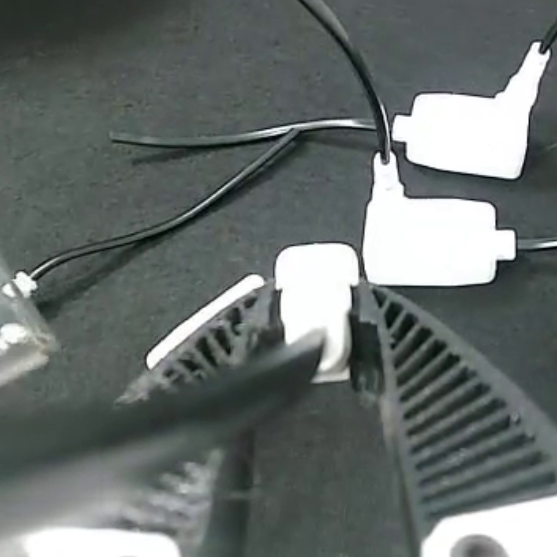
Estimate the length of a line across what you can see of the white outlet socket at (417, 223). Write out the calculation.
Real size: about 5.6 cm
Edge pixels: (364, 218), (515, 235)
Size in pixels = sqrt((515 - 364)^2 + (235 - 218)^2) = 152 px
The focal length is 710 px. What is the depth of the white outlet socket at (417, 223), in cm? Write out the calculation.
Depth = focal length * real size / size in pixels = 710 * 5.6 / 152 = 26.2 cm
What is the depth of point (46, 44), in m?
0.378
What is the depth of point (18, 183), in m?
0.322
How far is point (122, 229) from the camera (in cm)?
30.1
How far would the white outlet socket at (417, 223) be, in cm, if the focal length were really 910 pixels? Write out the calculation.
Depth = focal length * real size / size in pixels = 910 * 5.6 / 152 = 33.5 cm
